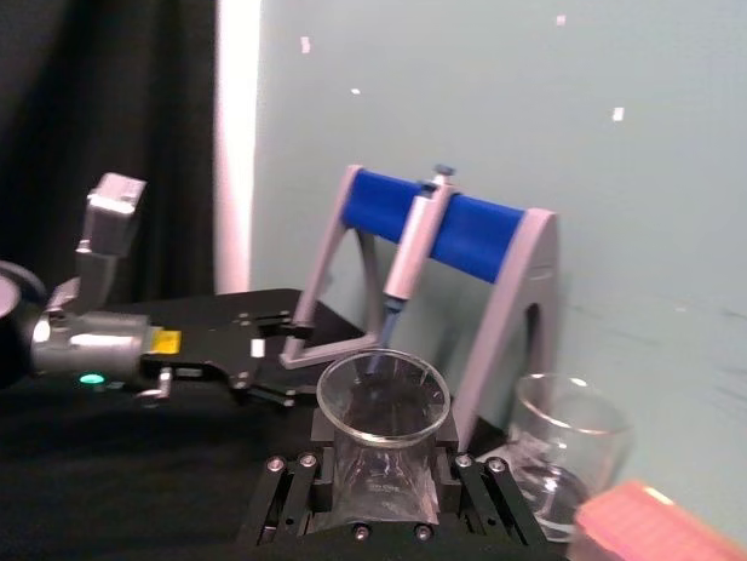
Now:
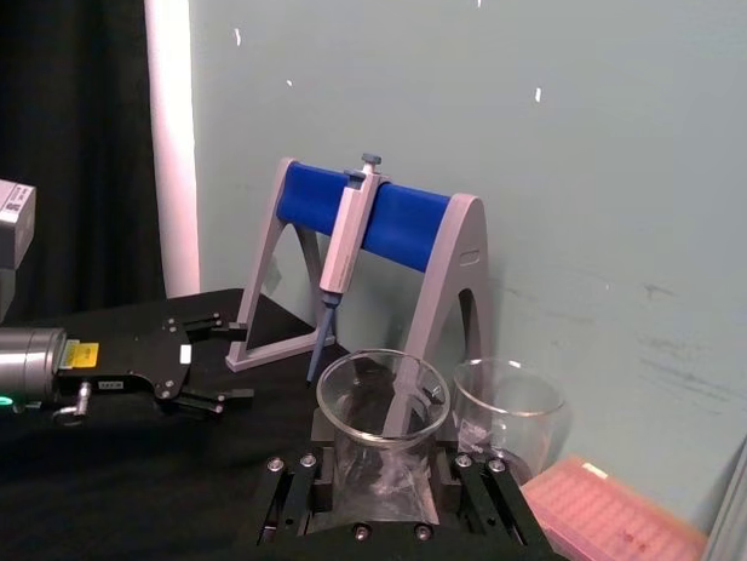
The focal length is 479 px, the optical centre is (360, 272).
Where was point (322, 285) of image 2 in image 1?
[387, 290]
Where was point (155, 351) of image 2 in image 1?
[229, 343]
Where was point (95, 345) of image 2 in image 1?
[177, 333]
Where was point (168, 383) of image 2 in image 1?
[243, 374]
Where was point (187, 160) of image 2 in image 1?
[246, 161]
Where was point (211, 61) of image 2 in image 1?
[277, 67]
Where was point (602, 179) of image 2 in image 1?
[682, 202]
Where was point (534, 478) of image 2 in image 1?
[593, 498]
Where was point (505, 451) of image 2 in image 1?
[562, 469]
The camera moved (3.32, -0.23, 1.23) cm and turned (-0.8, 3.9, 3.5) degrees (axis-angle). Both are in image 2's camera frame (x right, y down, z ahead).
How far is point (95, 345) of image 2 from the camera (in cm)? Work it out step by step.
In image 1: (177, 333)
Lens distortion: small
Corrected for the turn = (177, 333) rotated by (0.8, -3.9, -3.5) degrees = (143, 340)
Disparity in x = 143 - 95 = 48 px
Pixels from centre = 143 - 360 = -217 px
Depth = (focal length * move right - pixels from centre * move ahead) / disparity = (479 * 3.32 - (-217) * 1.23) / 48 = (1590.28 - (-266.91)) / 48 = 1857.19 / 48 = 38.7 cm
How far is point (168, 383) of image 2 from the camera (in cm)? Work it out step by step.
In image 1: (243, 374)
Lens distortion: small
Corrected for the turn = (243, 374) rotated by (0.8, -3.9, -3.5) degrees = (215, 377)
Disparity in x = 215 - 168 = 47 px
Pixels from centre = 215 - 360 = -145 px
Depth = (focal length * move right - pixels from centre * move ahead) / disparity = (479 * 3.32 - (-145) * 1.23) / 47 = (1590.28 - (-178.35)) / 47 = 1768.63 / 47 = 37.6 cm
